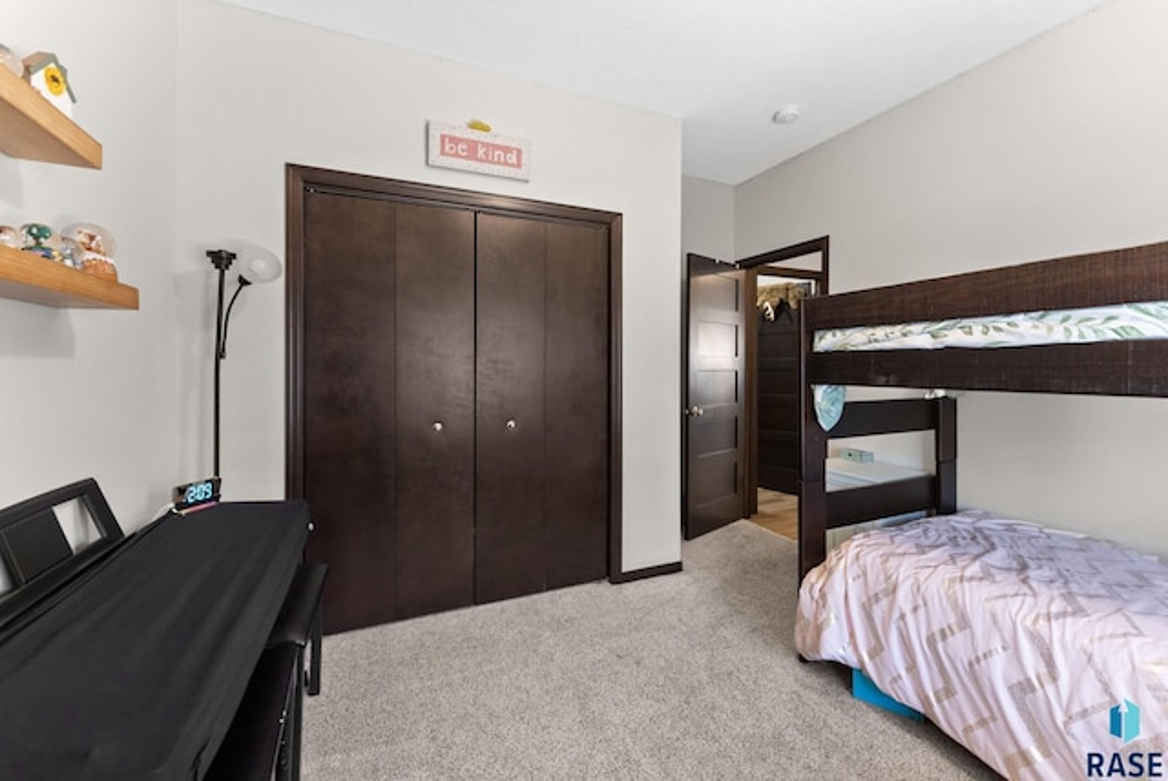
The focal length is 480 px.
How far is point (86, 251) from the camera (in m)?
1.175
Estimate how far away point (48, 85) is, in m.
1.003
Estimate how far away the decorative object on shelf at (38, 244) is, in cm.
100.1
